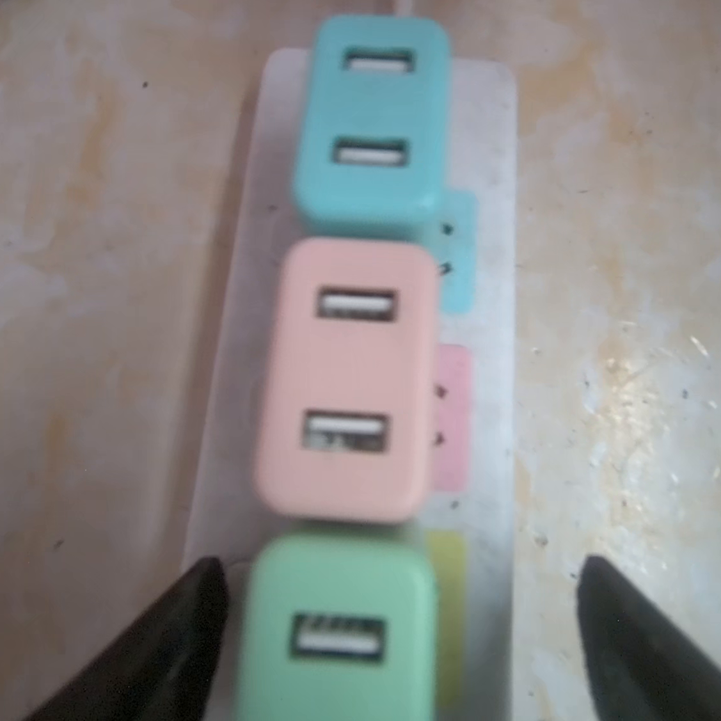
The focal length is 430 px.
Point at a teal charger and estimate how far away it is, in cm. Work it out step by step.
Position in the image: (373, 138)
Edges: (296, 162), (446, 164)
Span in the image = √((446 - 296)² + (164 - 162)²) = 150 px
Physical span ≈ 2.5 cm
Distance = focal length · physical span / span in the image = 430 · 2.5 / 150 = 7.2 cm
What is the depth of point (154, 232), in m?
0.15
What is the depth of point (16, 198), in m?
0.15
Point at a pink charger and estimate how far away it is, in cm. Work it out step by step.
Position in the image: (348, 420)
Edges: (339, 519), (361, 240)
Span in the image = √((361 - 339)² + (519 - 240)²) = 280 px
Physical span ≈ 3.9 cm
Distance = focal length · physical span / span in the image = 430 · 3.9 / 280 = 6.0 cm
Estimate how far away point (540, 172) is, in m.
0.16
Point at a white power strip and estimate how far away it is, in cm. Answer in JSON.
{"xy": [233, 524], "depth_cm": 10.2}
